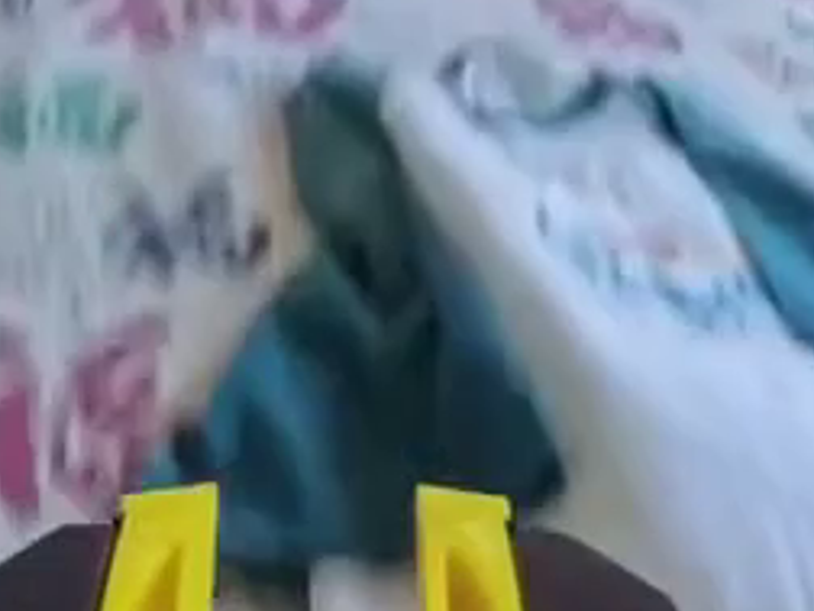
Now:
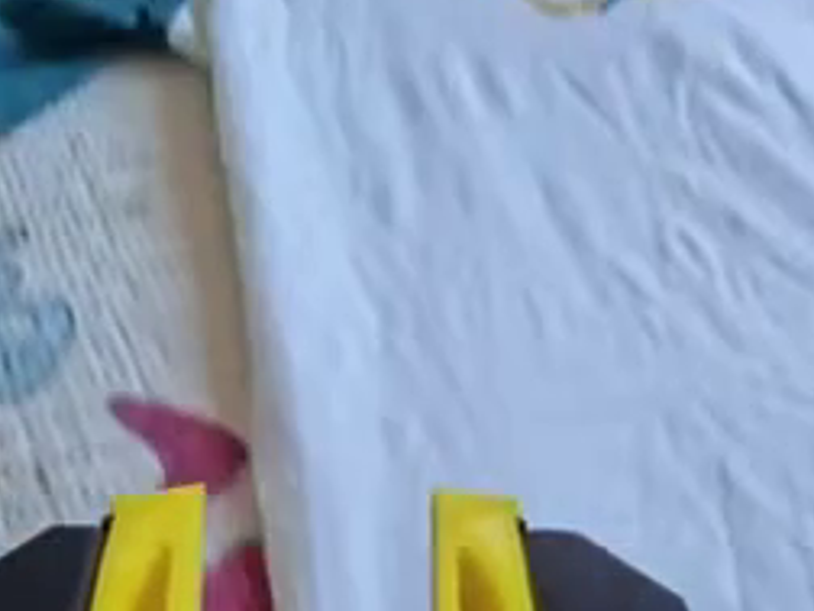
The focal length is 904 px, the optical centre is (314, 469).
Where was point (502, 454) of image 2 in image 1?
out of view
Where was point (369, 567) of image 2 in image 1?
out of view
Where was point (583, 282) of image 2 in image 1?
out of view
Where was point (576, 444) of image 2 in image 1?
out of view
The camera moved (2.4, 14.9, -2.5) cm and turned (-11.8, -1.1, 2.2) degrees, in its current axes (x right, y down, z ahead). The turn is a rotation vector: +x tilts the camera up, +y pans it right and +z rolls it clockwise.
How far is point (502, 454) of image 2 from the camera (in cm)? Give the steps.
Same point in image 1: out of view, so can't triangulate
Estimated depth ≈ 28.7 cm
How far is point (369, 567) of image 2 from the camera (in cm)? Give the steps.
Same point in image 1: out of view, so can't triangulate
Estimated depth ≈ 26.0 cm
